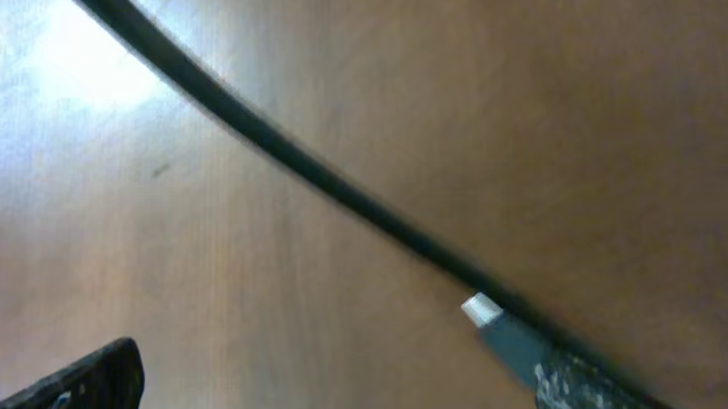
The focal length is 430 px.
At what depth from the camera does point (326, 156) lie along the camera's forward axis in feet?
0.567

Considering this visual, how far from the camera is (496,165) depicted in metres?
0.163

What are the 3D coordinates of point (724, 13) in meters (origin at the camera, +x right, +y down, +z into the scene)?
(0.132, -0.070, 0.164)

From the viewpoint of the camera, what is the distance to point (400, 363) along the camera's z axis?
0.152m

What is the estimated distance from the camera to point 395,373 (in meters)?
0.152

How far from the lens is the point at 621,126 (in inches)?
6.31

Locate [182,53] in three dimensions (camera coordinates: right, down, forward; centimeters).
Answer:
(-8.3, -6.9, 19.3)

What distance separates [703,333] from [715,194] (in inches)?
1.85

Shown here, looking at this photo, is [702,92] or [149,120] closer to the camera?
[702,92]

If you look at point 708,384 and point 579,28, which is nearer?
point 708,384

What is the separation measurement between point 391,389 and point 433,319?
0.029 meters

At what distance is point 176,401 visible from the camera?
159 millimetres

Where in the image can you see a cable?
(266, 149)

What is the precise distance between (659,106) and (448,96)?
75 millimetres

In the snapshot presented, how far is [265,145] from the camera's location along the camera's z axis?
0.582 feet

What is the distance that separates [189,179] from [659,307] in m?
0.180

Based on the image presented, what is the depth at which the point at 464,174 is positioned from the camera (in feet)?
0.538

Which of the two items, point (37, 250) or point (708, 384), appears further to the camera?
point (37, 250)
